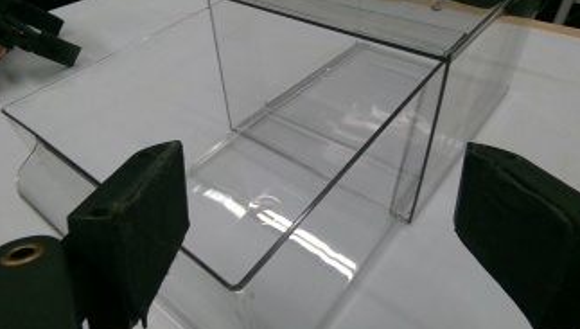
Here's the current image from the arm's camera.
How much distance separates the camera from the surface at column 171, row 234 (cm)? Approx. 9 centimeters
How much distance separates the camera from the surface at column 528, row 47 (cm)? Approx. 40 centimeters
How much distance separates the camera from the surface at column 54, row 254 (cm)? Approx. 6 centimeters
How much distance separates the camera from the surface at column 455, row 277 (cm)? Approx. 21 centimeters
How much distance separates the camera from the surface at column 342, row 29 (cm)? Approx. 19 centimeters
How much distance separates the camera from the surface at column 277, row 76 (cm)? Approx. 28 centimeters
